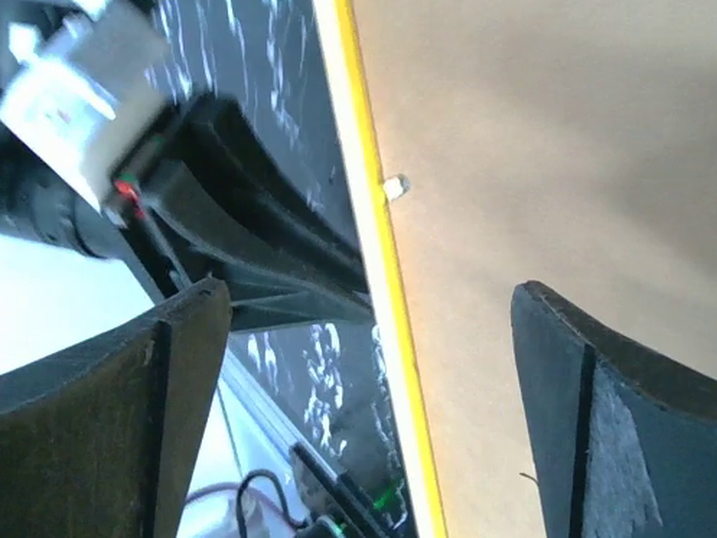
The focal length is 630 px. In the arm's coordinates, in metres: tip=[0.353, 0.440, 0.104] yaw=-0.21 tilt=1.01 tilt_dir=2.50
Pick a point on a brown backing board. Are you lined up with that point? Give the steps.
Brown backing board: at (688, 71)
Spot straight below the gripper: (577, 208)
Gap right in the picture ≈ 0.024 m
Gap up in the picture ≈ 0.047 m
Picture right, in the arm's axes = (cos(yaw), sin(yaw)) = (cos(-0.21), sin(-0.21)) = (0.978, -0.208)
Picture up, in the arm's axes = (-sin(yaw), cos(yaw)) = (0.208, 0.978)
Move = gap right × picture right + gap up × picture up = 0.024 × (0.978, -0.208) + 0.047 × (0.208, 0.978) = (0.033, 0.041) m
Goal = tip + move = (0.353, 0.440) + (0.033, 0.041) = (0.386, 0.481) m
Length of the move = √(0.033² + 0.041²) = 0.053 m
Lined up (within 0.02 m)? 0.053 ≥ 0.02, so no
